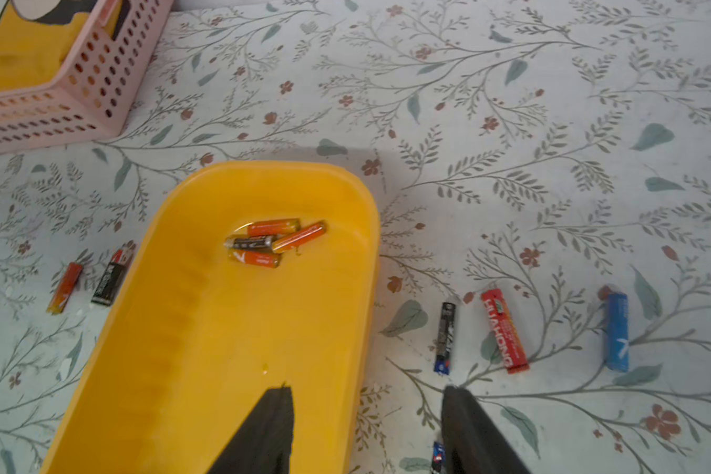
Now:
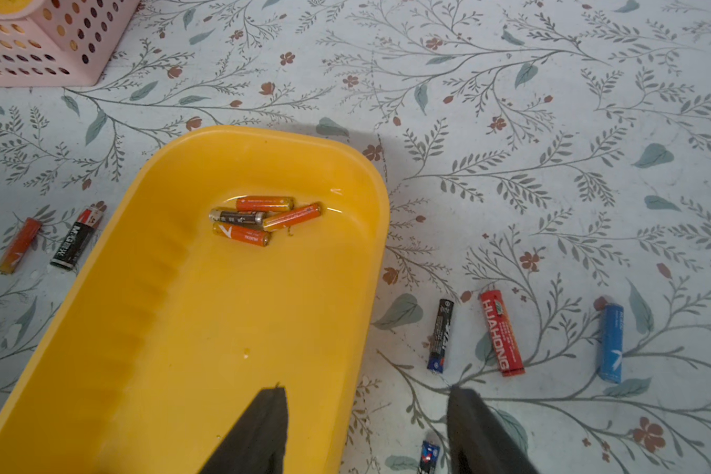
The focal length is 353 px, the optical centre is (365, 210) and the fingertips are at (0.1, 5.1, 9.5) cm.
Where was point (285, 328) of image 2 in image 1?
[297, 342]
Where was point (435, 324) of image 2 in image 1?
[439, 327]
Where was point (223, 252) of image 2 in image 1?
[239, 277]
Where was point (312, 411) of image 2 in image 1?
[321, 417]
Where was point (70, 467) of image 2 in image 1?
out of view
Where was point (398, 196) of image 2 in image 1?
[397, 207]
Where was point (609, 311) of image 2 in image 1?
[612, 300]
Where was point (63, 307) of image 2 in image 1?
[101, 337]
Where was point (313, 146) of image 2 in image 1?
[308, 170]
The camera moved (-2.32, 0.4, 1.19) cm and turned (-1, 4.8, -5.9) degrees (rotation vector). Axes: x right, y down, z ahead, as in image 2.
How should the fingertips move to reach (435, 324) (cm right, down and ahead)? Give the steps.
Match in image 1: (439, 327)
Lens distortion: small
Without the rotation = (439, 327) rotated by (1, -4.8, 5.9) degrees = (397, 324)
Disparity in x = 397 - 435 = -38 px
Pixels from centre = 397 - 365 = 32 px
Depth = (focal length * move right - pixels from centre * move ahead) / disparity = (353 * (-2.32) - 32 * 1.19) / (-38) = (-818.96 - 38.08) / (-38) = -857.04 / (-38) = 22.6 cm
Right of the camera ~ 4.5 cm
Down from the camera ~ 6.8 cm
From the fingertips = (right, down, depth) - fingertips = (4.5, 6.8, 22.6) - (0.1, 5.1, 9.5) = (4.4, 1.7, 13.1) cm
If I closed now, would that point be between the fingertips? no
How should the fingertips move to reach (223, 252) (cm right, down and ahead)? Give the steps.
Match in image 1: (239, 277)
Lens distortion: small
Without the rotation = (239, 277) rotated by (1, -4.8, 5.9) degrees = (199, 258)
Disparity in x = 199 - 223 = -24 px
Pixels from centre = 199 - 365 = -166 px
Depth = (focal length * move right - pixels from centre * move ahead) / disparity = (353 * (-2.32) - (-166) * 1.19) / (-24) = (-818.96 - (-197.54)) / (-24) = -621.42 / (-24) = 25.9 cm
Right of the camera ~ -10.4 cm
Down from the camera ~ 2.9 cm
From the fingertips = (right, down, depth) - fingertips = (-10.4, 2.9, 25.9) - (0.1, 5.1, 9.5) = (-10.5, -2.2, 16.4) cm
If I closed now, would that point be between the fingertips? no
